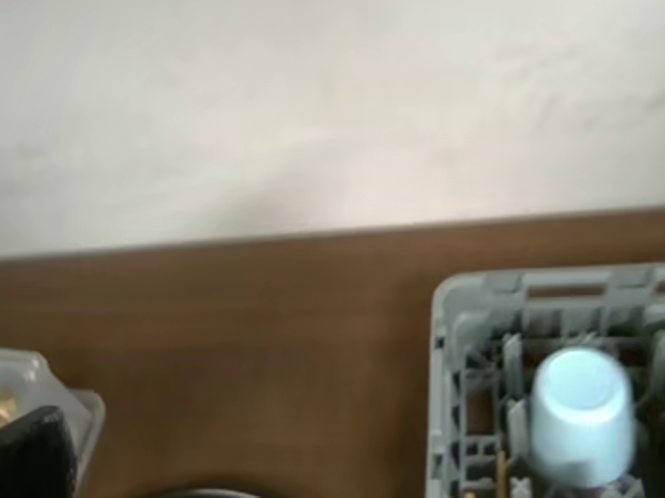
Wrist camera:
> Give me the width of the light-blue cup at (582,392), please.
64 mm.
> How far does the camera sit from the light-blue cup at (582,392)?
381 mm.
